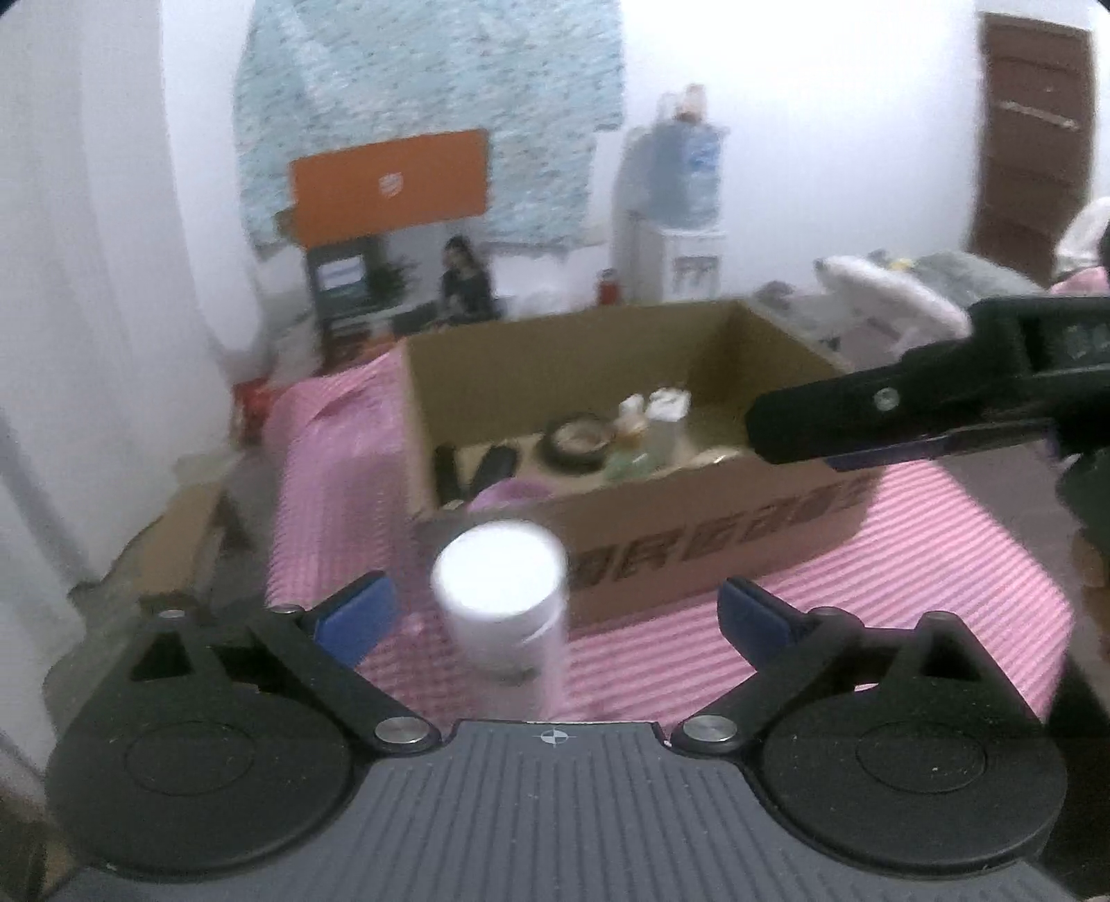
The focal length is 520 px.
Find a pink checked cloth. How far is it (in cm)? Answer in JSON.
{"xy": [937, 556], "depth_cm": 32.0}
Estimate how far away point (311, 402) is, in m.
0.489
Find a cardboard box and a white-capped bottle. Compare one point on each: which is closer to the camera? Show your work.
Cardboard box: at (729, 547), depth ≈ 28.8 cm
White-capped bottle: at (501, 597), depth ≈ 19.2 cm
Depths: 19.2 < 28.8
Closer: white-capped bottle
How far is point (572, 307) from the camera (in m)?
1.891
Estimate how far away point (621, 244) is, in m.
1.847
